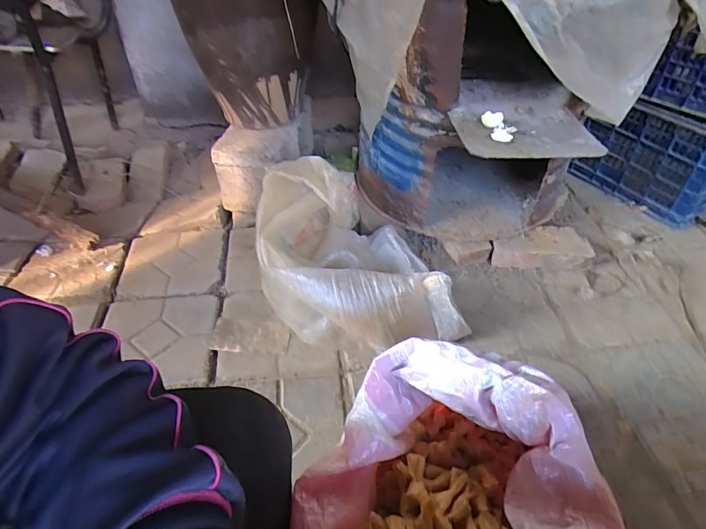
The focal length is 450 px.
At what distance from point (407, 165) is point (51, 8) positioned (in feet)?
2.959

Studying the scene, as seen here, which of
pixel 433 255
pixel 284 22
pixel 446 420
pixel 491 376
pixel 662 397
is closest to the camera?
pixel 491 376

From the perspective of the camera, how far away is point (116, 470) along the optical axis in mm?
235

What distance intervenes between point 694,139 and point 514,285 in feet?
1.875

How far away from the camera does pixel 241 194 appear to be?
3.959 feet

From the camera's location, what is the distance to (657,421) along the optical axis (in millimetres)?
829

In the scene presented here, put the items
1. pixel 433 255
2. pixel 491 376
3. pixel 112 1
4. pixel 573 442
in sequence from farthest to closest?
pixel 112 1
pixel 433 255
pixel 491 376
pixel 573 442

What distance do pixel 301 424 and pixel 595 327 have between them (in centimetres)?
66.4

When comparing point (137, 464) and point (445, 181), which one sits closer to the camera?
point (137, 464)

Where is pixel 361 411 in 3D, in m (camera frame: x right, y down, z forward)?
(0.010, 0.171, 0.521)

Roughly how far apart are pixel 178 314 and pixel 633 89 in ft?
3.214

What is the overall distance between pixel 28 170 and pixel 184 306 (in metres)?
0.781

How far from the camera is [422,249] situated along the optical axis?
1.148 metres

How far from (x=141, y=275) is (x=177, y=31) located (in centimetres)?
74.7

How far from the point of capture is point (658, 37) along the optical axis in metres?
0.711

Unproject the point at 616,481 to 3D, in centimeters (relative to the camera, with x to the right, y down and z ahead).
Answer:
(44.1, 36.3, 75.1)

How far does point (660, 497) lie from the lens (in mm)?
726

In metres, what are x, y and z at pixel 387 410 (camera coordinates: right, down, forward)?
(0.042, 0.178, 0.548)

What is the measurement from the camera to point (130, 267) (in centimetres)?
109.7

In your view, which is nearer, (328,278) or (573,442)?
(573,442)

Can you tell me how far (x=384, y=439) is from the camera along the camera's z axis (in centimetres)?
51.4

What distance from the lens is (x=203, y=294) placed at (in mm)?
1029
